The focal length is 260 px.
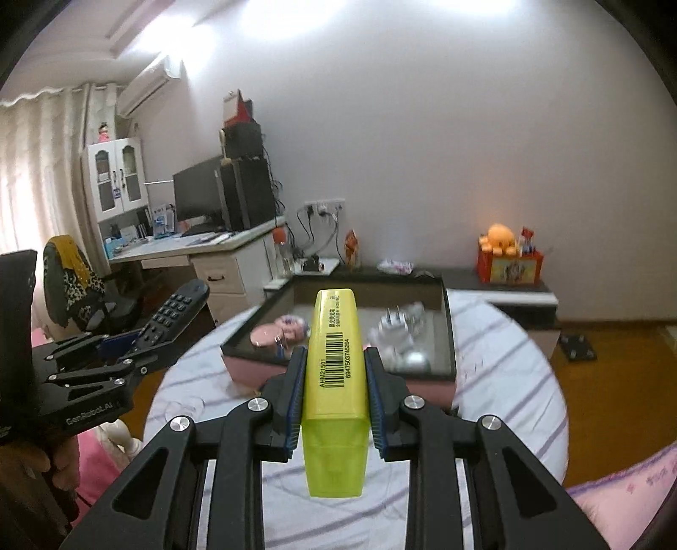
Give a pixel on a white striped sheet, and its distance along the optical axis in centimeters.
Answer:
(499,381), 25.1 centimeters

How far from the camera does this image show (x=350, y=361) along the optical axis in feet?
0.337

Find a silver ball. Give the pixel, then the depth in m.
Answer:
(413, 360), 0.258 m

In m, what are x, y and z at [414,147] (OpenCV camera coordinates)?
(0.405, -0.704, 1.114)

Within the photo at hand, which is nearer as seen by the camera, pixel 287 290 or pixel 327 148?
pixel 287 290

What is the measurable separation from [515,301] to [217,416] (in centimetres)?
113.6

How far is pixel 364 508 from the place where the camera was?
156mm

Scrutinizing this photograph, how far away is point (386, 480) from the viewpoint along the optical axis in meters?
0.178

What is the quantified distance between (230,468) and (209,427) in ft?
0.079

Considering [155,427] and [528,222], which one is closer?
[155,427]

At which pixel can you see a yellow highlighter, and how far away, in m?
(334, 381), 0.096 m

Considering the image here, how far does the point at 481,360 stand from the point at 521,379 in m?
0.063

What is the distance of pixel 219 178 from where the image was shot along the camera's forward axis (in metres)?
1.141

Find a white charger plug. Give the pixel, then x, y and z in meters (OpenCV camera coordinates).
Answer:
[392,324], at (0.069, 0.041, 0.302)

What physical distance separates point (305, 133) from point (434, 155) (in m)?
0.692

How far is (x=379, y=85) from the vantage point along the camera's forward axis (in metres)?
1.007

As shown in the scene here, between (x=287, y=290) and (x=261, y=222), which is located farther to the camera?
(x=261, y=222)

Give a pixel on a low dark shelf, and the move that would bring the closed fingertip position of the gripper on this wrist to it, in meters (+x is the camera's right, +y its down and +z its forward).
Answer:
(508, 292), offset (0.796, -0.025, 0.868)

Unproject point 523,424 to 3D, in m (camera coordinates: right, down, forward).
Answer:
(0.195, 0.139, 0.188)

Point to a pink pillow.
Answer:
(622, 499)

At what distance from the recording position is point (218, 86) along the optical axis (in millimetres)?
1212

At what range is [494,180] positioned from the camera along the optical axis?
1047 millimetres

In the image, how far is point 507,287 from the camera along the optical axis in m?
1.032
